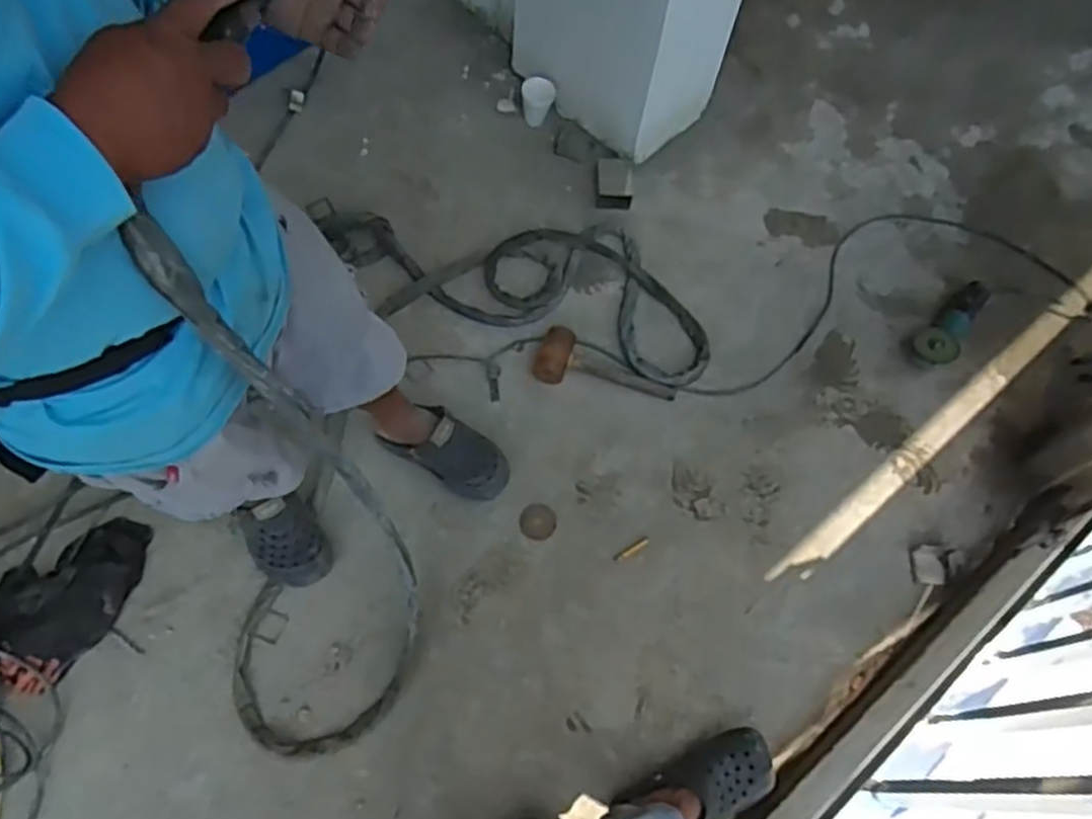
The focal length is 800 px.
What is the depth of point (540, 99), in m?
1.815
